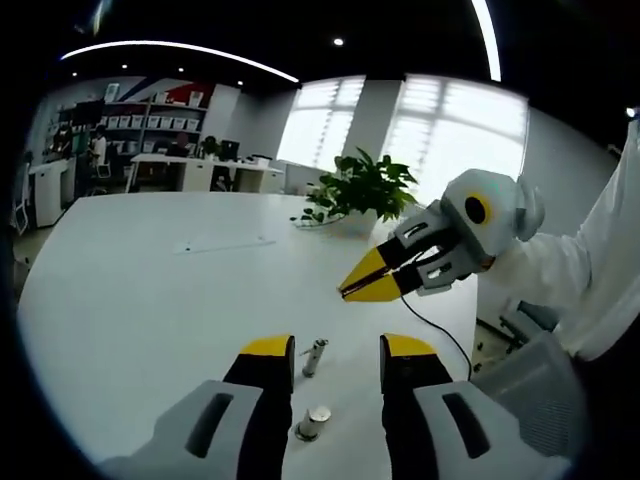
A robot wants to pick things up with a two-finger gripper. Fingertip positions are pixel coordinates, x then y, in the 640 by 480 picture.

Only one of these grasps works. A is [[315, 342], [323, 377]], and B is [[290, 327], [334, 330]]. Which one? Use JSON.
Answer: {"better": "A", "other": "misses"}

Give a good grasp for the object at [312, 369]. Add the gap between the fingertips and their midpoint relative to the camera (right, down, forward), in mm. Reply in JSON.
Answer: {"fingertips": [[309, 342], [316, 377]], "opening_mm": 55, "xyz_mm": [-24, 134, 222]}

